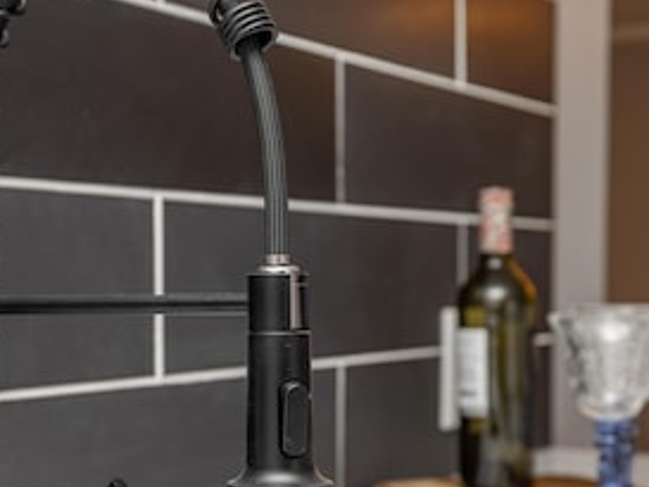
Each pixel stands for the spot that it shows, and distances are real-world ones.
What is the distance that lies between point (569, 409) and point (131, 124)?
0.97m

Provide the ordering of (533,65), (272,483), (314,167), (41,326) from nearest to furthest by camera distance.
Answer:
(272,483), (41,326), (314,167), (533,65)

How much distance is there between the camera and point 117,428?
1030 millimetres

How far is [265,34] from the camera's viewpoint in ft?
2.25

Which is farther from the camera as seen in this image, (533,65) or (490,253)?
(533,65)

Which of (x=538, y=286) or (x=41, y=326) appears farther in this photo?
(x=538, y=286)

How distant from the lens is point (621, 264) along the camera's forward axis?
669 cm

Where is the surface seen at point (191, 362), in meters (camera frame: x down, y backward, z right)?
(0.10, -1.12, -0.11)

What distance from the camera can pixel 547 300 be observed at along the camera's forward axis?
5.91 feet

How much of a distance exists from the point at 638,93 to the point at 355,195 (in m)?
5.50

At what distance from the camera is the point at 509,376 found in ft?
4.37

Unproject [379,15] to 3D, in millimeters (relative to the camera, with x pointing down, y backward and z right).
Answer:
(-232, -1416, 54)

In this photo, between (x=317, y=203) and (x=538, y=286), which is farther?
(x=538, y=286)

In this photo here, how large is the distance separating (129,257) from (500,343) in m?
0.44

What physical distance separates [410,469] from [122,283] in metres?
0.53

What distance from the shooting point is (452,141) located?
1.55 meters

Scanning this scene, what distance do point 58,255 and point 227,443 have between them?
0.26 metres

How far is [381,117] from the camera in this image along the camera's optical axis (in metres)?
1.41

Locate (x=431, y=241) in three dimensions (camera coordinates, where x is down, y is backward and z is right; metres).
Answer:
(0.00, -1.50, 0.12)

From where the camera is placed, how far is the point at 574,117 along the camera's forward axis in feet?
6.15

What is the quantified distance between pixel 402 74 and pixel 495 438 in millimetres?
393

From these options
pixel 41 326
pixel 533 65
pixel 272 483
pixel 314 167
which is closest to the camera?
pixel 272 483

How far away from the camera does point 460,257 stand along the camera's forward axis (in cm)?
156
